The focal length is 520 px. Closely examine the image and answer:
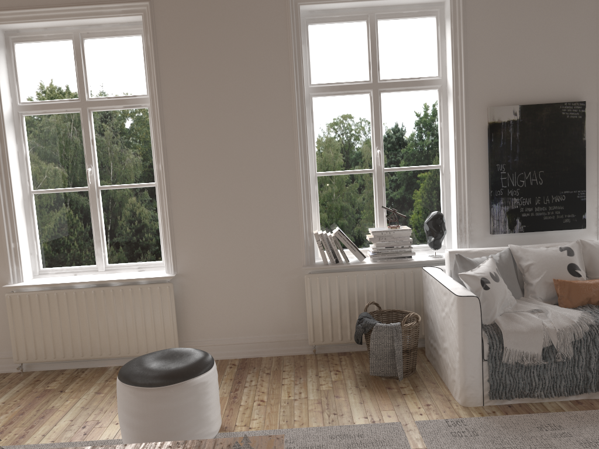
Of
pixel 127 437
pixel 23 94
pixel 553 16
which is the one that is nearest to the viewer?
pixel 127 437

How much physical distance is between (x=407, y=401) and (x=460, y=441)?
49cm

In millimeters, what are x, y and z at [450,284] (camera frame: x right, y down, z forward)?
(898, 356, 3081)

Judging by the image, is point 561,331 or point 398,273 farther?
point 398,273

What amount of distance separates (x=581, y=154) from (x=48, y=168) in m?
3.92

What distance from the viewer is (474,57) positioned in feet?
12.0

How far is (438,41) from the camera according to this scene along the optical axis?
3826 mm

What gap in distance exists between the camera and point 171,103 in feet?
12.1

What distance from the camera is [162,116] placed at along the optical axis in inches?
145

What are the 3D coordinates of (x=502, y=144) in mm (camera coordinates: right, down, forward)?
(1438, -571, 3680)

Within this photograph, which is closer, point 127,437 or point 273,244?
point 127,437

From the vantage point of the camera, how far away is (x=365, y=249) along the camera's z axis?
3.99m

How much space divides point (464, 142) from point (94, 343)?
3.05m

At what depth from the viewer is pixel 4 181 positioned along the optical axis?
3.75 m

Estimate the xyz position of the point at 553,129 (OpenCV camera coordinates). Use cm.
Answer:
(179, -67, 367)

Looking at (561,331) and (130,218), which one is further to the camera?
(130,218)

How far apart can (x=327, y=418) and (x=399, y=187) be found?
184 cm

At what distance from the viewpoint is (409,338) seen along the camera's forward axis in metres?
3.41

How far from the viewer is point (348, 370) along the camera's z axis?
3514 millimetres

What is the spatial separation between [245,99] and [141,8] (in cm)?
95

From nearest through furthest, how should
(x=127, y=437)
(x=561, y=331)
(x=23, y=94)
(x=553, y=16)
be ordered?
(x=127, y=437) → (x=561, y=331) → (x=553, y=16) → (x=23, y=94)

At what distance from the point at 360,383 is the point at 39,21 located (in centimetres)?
331

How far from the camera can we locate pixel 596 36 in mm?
3640
